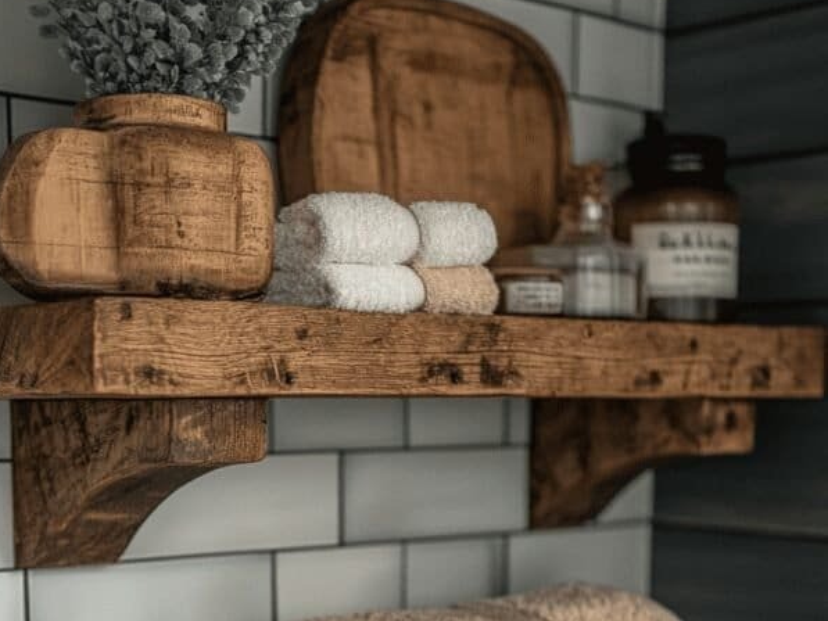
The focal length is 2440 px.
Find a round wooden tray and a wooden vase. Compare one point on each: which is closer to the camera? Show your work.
Round wooden tray: pixel (426, 111), depth ≈ 188.5 cm
Wooden vase: pixel (135, 204), depth ≈ 153.2 cm
Comparison: 153.2 < 188.5
Closer to the camera: wooden vase
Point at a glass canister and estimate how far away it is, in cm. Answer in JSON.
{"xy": [683, 223], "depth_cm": 192.7}
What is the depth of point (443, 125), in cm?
189.8
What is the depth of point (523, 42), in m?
1.95
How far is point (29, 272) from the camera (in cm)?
152.5
